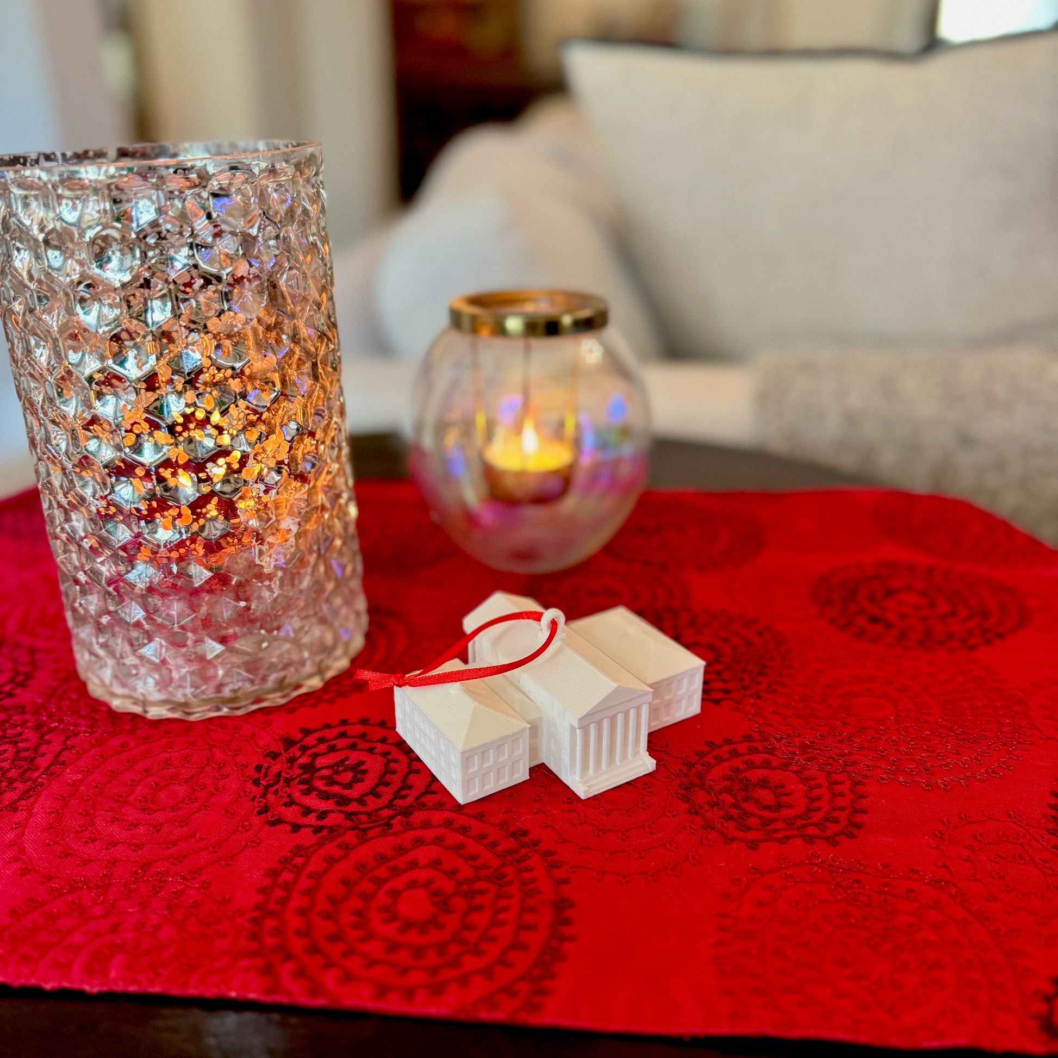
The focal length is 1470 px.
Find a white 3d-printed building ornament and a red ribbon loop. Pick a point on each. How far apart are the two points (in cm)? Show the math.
White 3d-printed building ornament: pixel (544, 699), depth ≈ 46.5 cm
Red ribbon loop: pixel (454, 652), depth ≈ 49.0 cm
Gap across the image ≈ 3.2 cm
Depth gap = 49.0 - 46.5 = 2.5 cm
Distance = √(gap across the image² + depth gap²) = √(3.2² + 2.5²) = 4.1 cm
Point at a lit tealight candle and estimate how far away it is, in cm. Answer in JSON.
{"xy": [528, 466], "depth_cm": 61.6}
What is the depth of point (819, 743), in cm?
49.0
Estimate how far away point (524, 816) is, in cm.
45.8
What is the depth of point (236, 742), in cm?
49.2
